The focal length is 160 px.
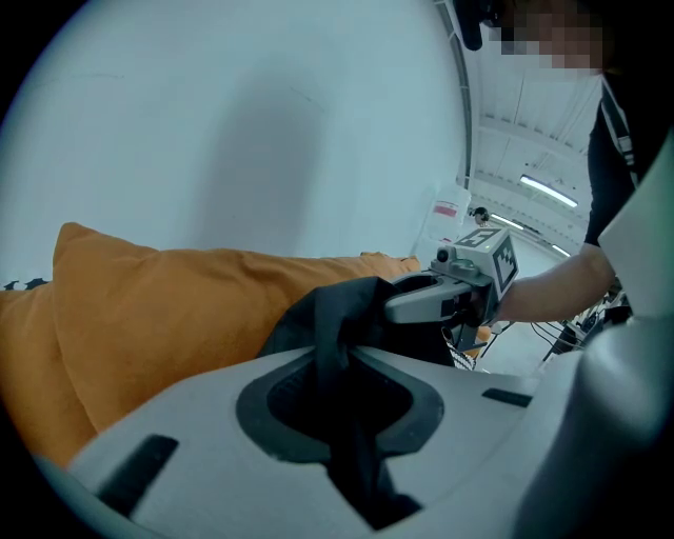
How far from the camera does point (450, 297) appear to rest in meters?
0.142

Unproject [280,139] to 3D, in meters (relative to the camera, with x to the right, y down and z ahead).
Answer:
(-0.101, -0.247, 0.244)

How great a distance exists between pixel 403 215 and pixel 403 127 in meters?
0.421

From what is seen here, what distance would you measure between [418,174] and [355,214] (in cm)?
58.7

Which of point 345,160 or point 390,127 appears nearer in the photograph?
point 345,160

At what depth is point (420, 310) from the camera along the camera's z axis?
142 mm

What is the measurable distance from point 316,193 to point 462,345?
401 millimetres

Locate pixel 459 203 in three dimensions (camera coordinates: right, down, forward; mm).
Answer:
(878, -458, 894)

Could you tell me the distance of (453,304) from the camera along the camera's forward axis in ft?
0.475

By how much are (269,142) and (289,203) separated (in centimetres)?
12.8

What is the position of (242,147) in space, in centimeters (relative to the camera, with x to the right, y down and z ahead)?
(-15.5, -20.8, 21.0)

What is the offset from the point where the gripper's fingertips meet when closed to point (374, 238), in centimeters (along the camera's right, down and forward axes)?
(16.1, -18.2, 53.4)

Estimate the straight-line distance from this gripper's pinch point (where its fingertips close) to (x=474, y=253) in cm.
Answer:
17.6

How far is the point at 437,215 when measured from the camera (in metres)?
0.996

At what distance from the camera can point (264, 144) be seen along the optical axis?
0.761 feet

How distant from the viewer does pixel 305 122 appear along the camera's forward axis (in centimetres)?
25.6

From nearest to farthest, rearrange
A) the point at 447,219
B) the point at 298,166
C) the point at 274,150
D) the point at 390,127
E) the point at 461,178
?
the point at 274,150 → the point at 298,166 → the point at 390,127 → the point at 447,219 → the point at 461,178

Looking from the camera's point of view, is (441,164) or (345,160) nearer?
(345,160)

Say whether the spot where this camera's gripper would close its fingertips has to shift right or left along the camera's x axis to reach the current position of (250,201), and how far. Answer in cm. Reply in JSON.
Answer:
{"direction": "left", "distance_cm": 16.4}

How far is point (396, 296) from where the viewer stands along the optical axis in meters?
0.147

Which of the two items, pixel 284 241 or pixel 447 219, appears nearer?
pixel 284 241

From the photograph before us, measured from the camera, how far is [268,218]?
30.4 cm

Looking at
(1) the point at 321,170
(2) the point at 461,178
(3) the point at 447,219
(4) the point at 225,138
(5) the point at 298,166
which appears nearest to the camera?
(4) the point at 225,138

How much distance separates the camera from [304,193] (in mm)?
335

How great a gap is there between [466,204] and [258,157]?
4.215 ft

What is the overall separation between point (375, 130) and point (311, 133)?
25.3cm
